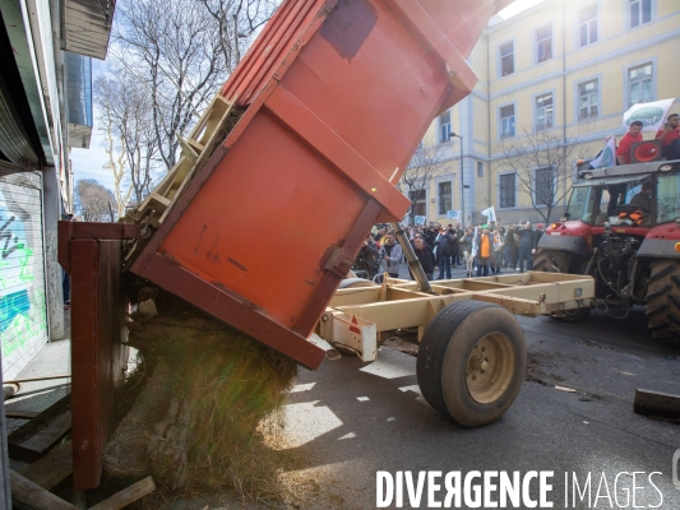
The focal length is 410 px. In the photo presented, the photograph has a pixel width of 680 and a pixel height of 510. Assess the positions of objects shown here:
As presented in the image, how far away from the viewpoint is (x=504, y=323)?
3739 millimetres

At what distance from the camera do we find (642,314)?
25.6ft

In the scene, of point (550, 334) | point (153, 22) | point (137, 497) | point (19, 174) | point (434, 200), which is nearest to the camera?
point (137, 497)

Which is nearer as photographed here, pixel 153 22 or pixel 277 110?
pixel 277 110

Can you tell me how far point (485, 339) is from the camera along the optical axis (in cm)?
384

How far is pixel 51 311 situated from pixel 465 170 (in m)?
26.4

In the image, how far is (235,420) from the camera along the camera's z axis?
2.67 m

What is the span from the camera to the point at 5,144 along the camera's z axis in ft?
14.6

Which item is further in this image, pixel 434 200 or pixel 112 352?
pixel 434 200

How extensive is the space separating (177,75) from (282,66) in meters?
14.6

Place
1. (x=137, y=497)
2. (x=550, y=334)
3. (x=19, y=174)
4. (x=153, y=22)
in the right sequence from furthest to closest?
(x=153, y=22) > (x=550, y=334) > (x=19, y=174) > (x=137, y=497)

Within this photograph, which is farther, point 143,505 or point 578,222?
point 578,222

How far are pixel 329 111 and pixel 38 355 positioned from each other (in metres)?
5.90

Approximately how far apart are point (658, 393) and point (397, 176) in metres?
3.13

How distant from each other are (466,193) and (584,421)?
26047 millimetres

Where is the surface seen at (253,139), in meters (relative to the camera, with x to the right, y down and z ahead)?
(-0.53, -0.70, 2.48)

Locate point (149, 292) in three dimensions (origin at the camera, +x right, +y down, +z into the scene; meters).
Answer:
(-1.25, 0.25, 2.67)

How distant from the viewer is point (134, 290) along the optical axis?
2.84 m

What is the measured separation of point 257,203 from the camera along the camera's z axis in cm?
250

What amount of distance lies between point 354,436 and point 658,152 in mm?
6720

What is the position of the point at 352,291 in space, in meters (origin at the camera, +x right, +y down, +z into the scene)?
(0.15, 0.43, 4.88)

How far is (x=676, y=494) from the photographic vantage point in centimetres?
278

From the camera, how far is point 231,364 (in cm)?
264
